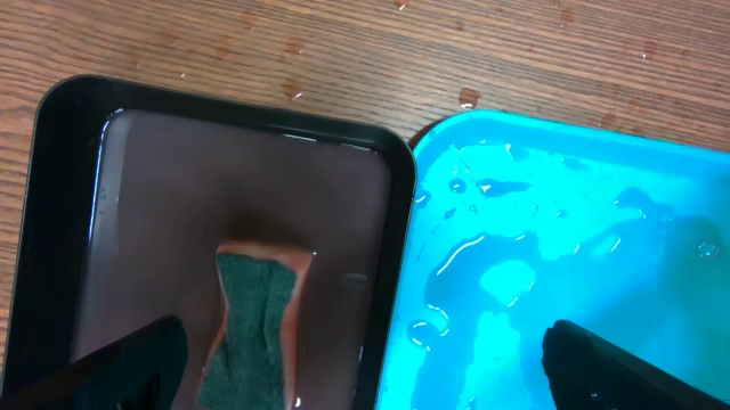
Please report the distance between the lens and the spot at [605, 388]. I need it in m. 0.071 m
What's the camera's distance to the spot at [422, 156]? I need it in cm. 22.2 cm
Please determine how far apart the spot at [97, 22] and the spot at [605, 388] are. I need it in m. 0.292 m
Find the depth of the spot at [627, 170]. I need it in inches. 9.3 in
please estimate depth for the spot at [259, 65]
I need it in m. 0.224 m
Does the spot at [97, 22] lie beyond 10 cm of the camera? yes
